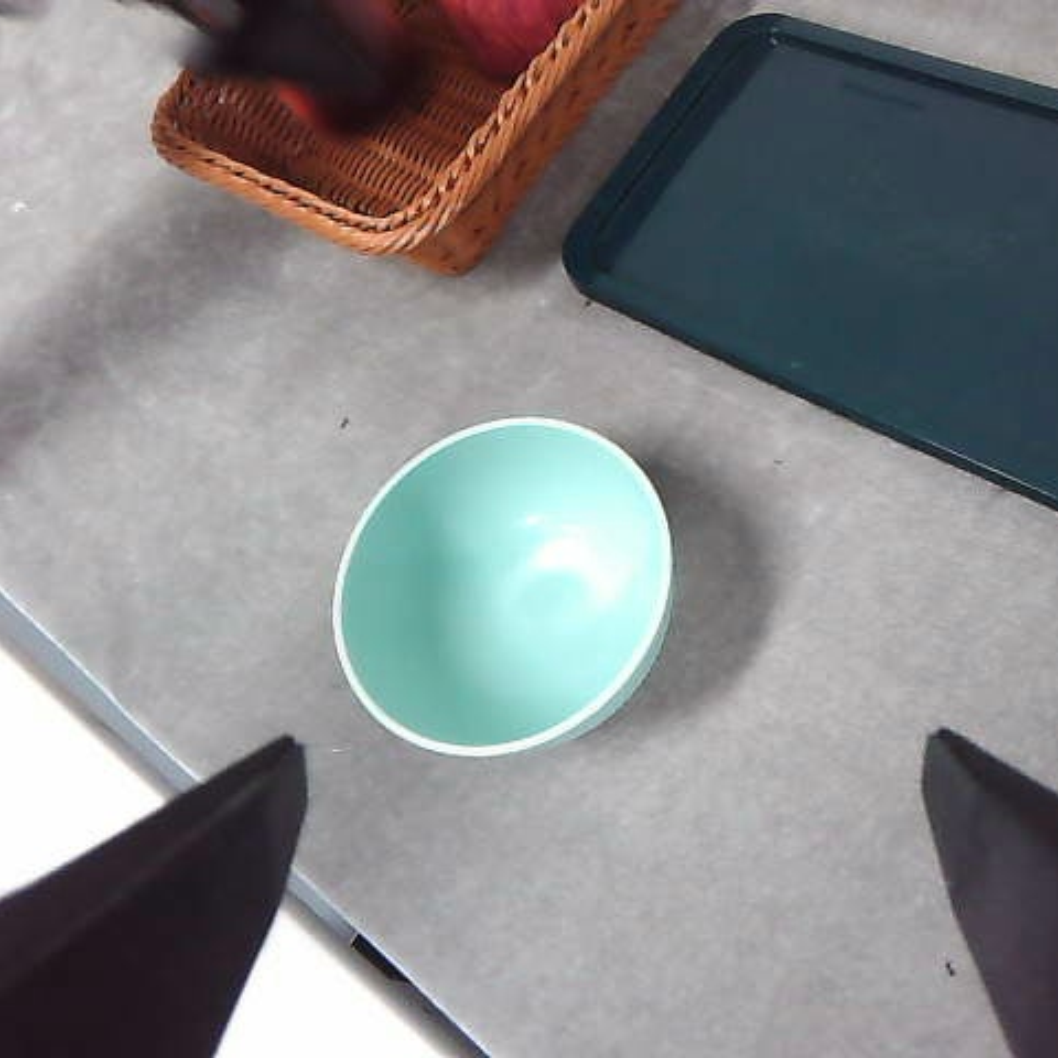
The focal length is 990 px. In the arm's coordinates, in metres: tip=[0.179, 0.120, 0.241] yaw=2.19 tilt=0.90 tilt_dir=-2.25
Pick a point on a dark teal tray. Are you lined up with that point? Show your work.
Dark teal tray: at (1034, 281)
Going straight down, the gripper lands at: (838, 942)
Error right in the image ≈ 0.096 m
Error up in the image ≈ 0.228 m
Image right, in the arm's axes = (cos(yaw), sin(yaw)) = (cos(2.19), sin(2.19)) = (-0.580, 0.814)
Image up, in the arm's axes = (-sin(yaw), cos(yaw)) = (-0.814, -0.580)
Move = error right × image right + error up × image up = 0.096 × (-0.580, 0.814) + 0.228 × (-0.814, -0.580) = (-0.241, -0.054) m
Goal = tip + move = (0.179, 0.120) + (-0.241, -0.054) = (-0.062, 0.066) m
Length of the move = √((-0.241)² + (-0.054)²) = 0.247 m
Lined up (within 0.02 m)? 0.247 ≥ 0.02, so no
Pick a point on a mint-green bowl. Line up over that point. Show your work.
Mint-green bowl: at (501, 600)
Going straight down, the gripper lands at: (838, 942)
Error right in the image ≈ -0.116 m
Error up in the image ≈ 0.123 m
Image right, in the arm's axes = (cos(yaw), sin(yaw)) = (cos(2.19), sin(2.19)) = (-0.580, 0.814)
Image up, in the arm's axes = (-sin(yaw), cos(yaw)) = (-0.814, -0.580)
Move = error right × image right + error up × image up = -0.116 × (-0.580, 0.814) + 0.123 × (-0.814, -0.580) = (-0.033, -0.166) m
Goal = tip + move = (0.179, 0.120) + (-0.033, -0.166) = (0.146, -0.046) m
Length of the move = √((-0.033)² + (-0.166)²) = 0.169 m
Lined up before the move (within 0.02 m)? 0.169 ≥ 0.02, so no
